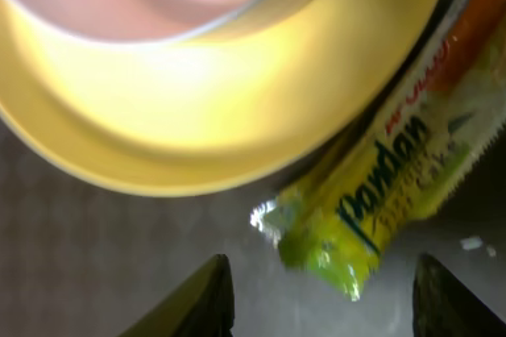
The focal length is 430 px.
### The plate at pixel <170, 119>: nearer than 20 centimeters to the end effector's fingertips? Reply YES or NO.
YES

